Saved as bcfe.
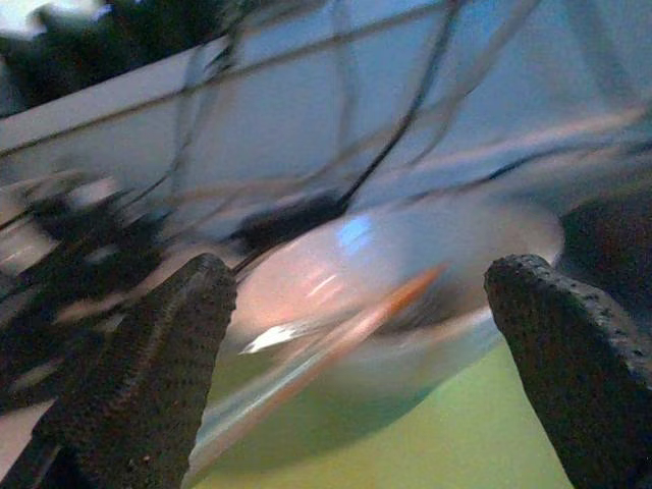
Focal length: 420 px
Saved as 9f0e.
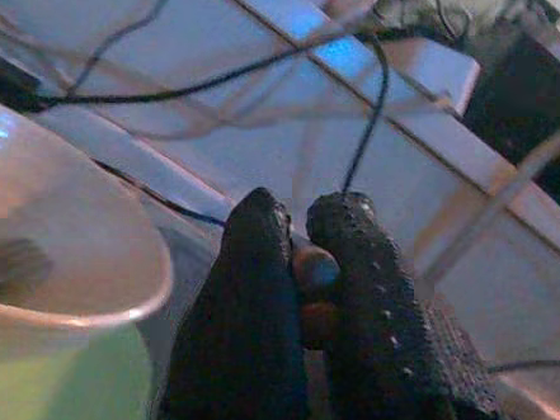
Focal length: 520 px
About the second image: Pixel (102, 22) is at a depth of 42.0cm.
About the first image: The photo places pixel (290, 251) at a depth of 27.3cm.
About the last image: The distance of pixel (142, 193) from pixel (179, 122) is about 7.3cm.
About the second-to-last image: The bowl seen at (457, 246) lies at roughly 24.8cm from the camera.
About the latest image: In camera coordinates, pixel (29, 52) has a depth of 42.4cm.
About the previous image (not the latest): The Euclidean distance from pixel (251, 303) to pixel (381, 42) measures 31.9cm.
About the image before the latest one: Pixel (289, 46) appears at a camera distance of 43.5cm.
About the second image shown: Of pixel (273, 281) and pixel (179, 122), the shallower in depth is pixel (273, 281).
